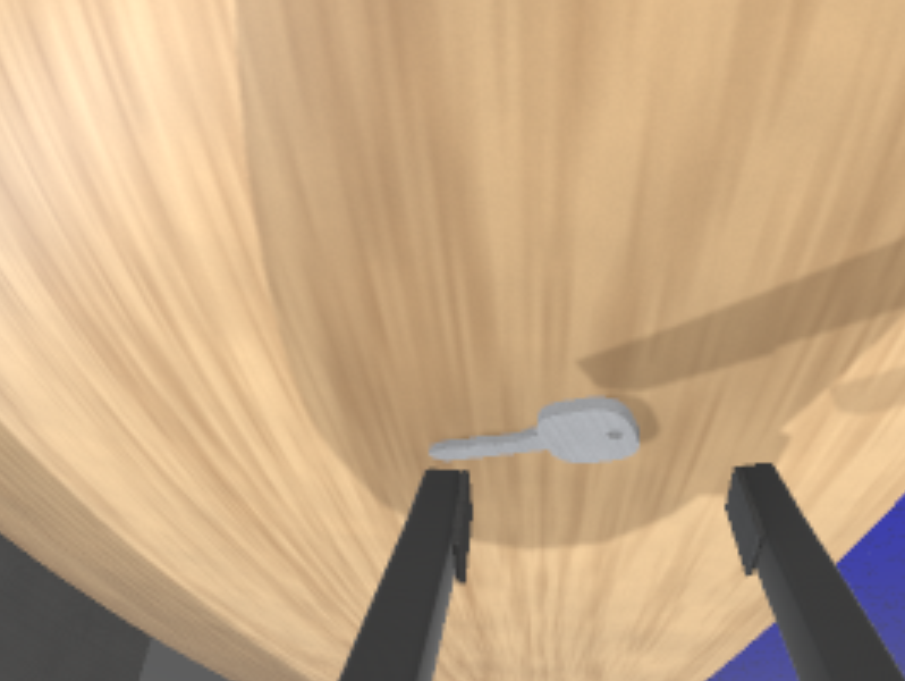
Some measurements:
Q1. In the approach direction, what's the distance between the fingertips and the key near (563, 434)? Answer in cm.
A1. 2.1 centimetres

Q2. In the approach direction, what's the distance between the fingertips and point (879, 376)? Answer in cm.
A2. 0.8 centimetres

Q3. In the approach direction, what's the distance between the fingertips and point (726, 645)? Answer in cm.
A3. 9.0 centimetres

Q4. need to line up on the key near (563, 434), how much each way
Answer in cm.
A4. left 0.8 centimetres / up 0.0 centimetres

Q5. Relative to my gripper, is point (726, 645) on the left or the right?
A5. right

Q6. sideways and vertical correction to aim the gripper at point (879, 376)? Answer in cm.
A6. right 6.4 centimetres / up 2.4 centimetres

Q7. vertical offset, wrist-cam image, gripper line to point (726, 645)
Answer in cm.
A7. down 20.0 centimetres

